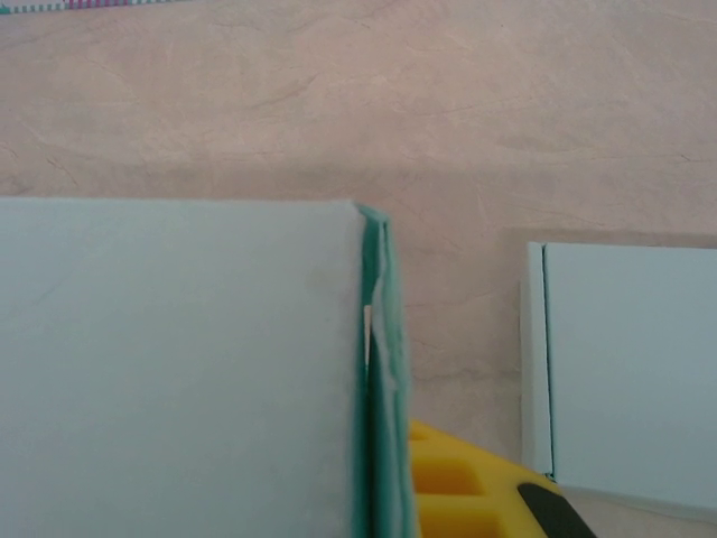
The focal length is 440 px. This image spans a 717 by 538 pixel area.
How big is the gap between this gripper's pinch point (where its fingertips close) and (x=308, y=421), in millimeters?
41

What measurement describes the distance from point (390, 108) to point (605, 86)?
5.66 inches

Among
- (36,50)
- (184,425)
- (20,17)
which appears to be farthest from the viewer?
(20,17)

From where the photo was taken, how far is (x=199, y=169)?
323mm

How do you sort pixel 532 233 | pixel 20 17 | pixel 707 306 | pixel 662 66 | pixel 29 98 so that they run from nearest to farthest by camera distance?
1. pixel 707 306
2. pixel 532 233
3. pixel 662 66
4. pixel 29 98
5. pixel 20 17

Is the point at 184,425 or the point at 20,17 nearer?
the point at 184,425

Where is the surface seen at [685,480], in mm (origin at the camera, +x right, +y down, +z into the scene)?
(114, 72, 149)

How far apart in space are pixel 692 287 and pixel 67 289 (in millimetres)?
215

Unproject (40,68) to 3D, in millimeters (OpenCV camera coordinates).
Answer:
(-308, -198, 429)

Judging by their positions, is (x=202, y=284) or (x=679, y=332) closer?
(x=202, y=284)

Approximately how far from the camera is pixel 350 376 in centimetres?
5.9

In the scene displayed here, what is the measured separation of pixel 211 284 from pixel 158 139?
0.331 meters

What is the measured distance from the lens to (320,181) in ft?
0.974

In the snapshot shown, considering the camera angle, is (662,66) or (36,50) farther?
(36,50)

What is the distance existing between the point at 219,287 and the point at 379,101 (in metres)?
0.291

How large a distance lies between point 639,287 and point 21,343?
0.206 metres

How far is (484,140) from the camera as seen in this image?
0.288 m

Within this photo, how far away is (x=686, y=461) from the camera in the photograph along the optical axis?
152 millimetres

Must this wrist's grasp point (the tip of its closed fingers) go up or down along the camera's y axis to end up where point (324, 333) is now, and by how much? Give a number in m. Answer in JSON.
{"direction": "up", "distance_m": 0.026}

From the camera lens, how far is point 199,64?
38.4 centimetres

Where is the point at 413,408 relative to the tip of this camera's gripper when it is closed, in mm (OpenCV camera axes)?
(28, 33, 125)

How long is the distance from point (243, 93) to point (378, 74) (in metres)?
0.110

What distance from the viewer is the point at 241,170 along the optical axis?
0.315 metres

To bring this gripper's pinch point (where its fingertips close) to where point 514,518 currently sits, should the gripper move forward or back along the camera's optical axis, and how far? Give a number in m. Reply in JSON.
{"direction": "back", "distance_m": 0.038}

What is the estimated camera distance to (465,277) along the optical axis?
245mm

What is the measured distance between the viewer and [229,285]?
63 millimetres

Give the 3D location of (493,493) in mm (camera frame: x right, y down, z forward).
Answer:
(19, 30, 60)
